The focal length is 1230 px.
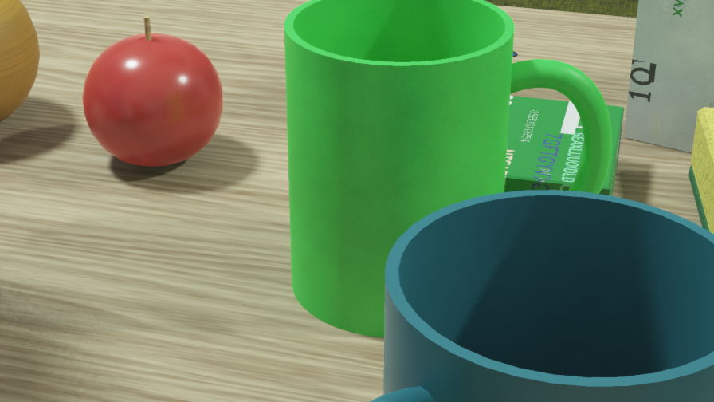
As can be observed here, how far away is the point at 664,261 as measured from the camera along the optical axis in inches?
12.11

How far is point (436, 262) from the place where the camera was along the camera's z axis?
30.8 cm

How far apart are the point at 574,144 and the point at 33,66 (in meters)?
0.248

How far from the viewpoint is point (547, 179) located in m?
0.476

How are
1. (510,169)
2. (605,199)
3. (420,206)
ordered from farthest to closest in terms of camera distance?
(510,169)
(420,206)
(605,199)

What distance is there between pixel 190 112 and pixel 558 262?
0.236 m

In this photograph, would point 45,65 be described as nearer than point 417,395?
No

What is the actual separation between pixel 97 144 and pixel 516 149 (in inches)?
7.68

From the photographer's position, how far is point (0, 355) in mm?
417

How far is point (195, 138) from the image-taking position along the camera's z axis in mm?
525

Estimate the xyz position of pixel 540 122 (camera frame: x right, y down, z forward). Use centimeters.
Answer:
(7.8, -3.3, 52.3)

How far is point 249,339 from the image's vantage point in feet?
1.396

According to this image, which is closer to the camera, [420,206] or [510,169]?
[420,206]

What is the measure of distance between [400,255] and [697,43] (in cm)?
29.3

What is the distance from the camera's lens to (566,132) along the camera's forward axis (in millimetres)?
513

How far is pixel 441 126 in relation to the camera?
39.1 centimetres

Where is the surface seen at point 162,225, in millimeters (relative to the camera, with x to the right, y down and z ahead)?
(-78, 10, 497)
